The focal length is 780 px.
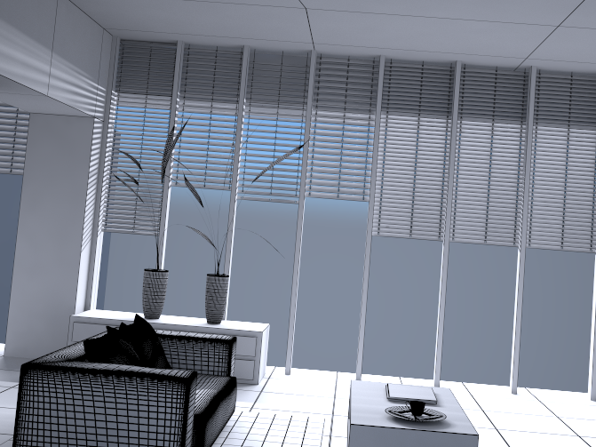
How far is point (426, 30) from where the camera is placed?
249 inches

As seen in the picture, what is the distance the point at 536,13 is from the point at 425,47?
4.71ft

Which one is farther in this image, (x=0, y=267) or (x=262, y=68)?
(x=0, y=267)

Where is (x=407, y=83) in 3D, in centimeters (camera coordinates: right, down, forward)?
(105, -135, 742)

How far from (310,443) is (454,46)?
365 cm

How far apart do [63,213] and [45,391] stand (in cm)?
337

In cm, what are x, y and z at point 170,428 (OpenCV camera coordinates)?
(-65, 104, 409)

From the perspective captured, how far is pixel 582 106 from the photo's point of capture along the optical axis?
7327 millimetres

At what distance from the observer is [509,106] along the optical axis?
7356mm

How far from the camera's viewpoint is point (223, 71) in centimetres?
755

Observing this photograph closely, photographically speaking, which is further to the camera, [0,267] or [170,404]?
[0,267]

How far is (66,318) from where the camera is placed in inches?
285

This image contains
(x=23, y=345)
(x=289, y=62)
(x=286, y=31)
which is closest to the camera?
(x=286, y=31)

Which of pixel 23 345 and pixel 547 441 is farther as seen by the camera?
pixel 23 345

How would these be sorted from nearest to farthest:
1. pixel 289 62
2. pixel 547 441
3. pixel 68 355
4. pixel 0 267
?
pixel 68 355 < pixel 547 441 < pixel 289 62 < pixel 0 267

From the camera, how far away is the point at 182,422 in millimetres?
4083

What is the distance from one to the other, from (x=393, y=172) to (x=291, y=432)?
2.98 m

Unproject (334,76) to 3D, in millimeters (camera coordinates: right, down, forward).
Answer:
(353, -1420, 7500)

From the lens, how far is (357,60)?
24.5ft

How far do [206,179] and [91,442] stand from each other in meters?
3.78

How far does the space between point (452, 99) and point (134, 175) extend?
3141mm

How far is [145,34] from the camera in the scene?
7.33 m

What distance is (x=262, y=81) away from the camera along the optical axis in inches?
296
